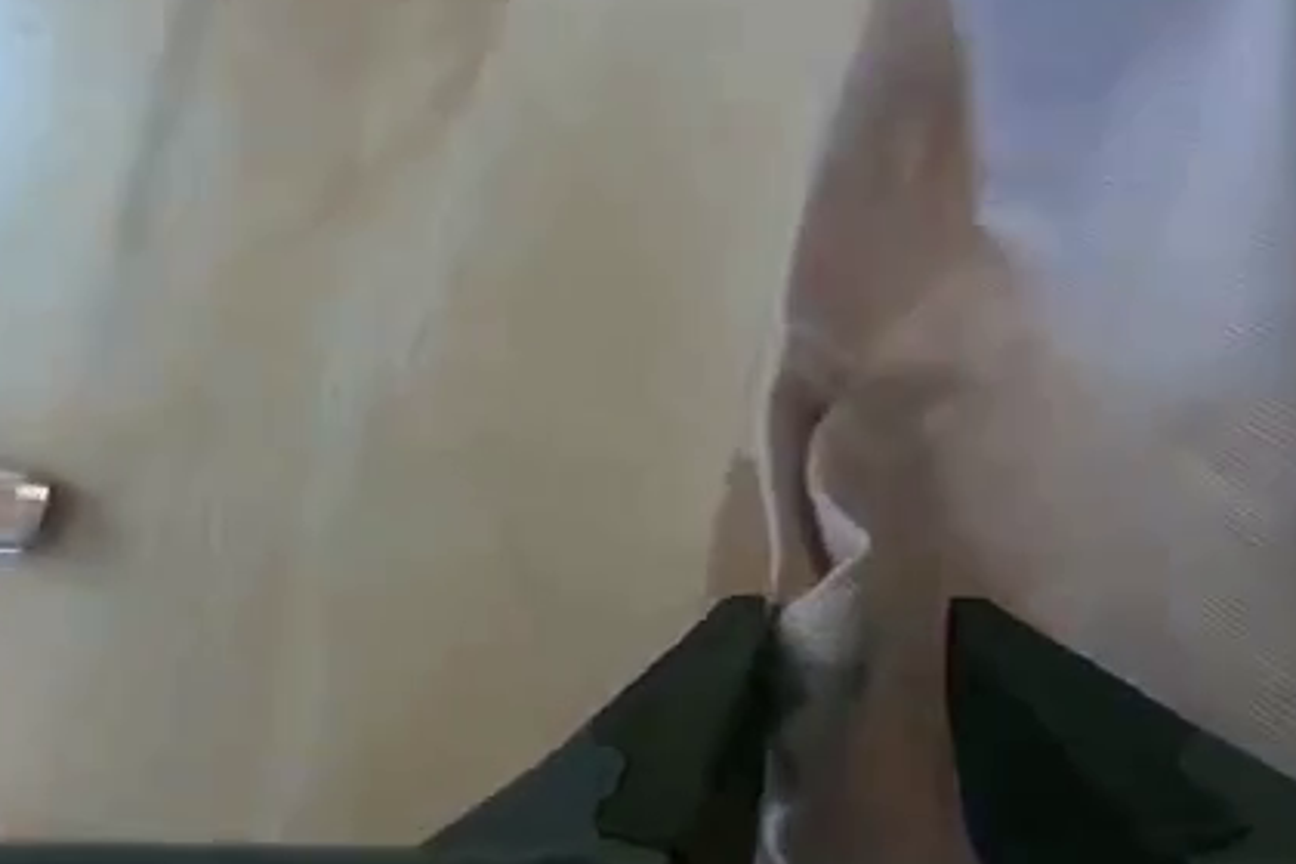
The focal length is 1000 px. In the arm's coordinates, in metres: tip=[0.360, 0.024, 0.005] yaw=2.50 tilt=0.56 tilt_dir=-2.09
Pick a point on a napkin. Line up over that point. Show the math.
Napkin: at (834, 569)
Going straight down, the gripper lands at: (855, 643)
Offset right in the image ≈ -0.002 m
Offset up in the image ≈ 0.009 m
Image right, in the arm's axes = (cos(yaw), sin(yaw)) = (cos(2.50), sin(2.50)) = (-0.801, 0.598)
Image up, in the arm's axes = (-sin(yaw), cos(yaw)) = (-0.598, -0.801)
Move = offset right × image right + offset up × image up = -0.002 × (-0.801, 0.598) + 0.009 × (-0.598, -0.801) = (-0.004, -0.008) m
Goal = tip + move = (0.360, 0.024) + (-0.004, -0.008) = (0.356, 0.016) m
Distance to move = √((-0.004)² + (-0.008)²) = 0.009 m
Lined up before moving (within 0.02 m)? 0.009 < 0.02, so yes
